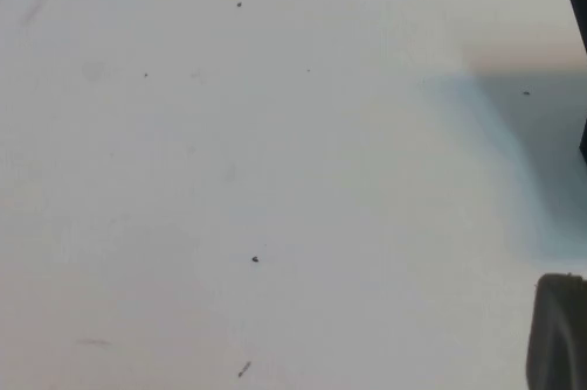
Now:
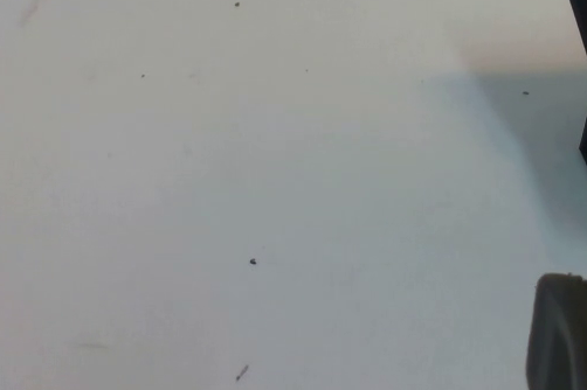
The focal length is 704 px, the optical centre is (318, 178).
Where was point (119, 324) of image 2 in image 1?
[121, 321]
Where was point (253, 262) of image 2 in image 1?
[255, 260]
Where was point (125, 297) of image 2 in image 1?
[127, 295]
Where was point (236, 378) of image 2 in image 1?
[238, 375]
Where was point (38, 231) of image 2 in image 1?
[40, 230]
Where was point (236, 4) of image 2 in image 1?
[238, 3]
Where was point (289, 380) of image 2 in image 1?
[290, 377]
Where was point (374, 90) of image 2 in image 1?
[375, 90]
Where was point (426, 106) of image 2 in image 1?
[426, 106]
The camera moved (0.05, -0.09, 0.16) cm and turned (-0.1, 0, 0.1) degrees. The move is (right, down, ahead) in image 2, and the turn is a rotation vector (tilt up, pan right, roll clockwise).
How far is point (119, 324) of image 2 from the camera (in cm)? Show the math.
Match in image 1: (121, 321)
Lens distortion: small
With the camera's turn undone = (121, 321) rotated by (0.1, 0, -0.1) degrees = (121, 320)
Parallax in y = 320 - 324 = -4 px, too small to triangulate
Estimated depth ~ 30.8 cm
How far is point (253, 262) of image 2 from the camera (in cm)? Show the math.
Match in image 1: (255, 260)
Lens distortion: small
With the camera's turn undone = (255, 260) rotated by (0.1, 0, -0.1) degrees = (255, 259)
Parallax in y = 259 - 262 = -3 px, too small to triangulate
Estimated depth ~ 32.8 cm
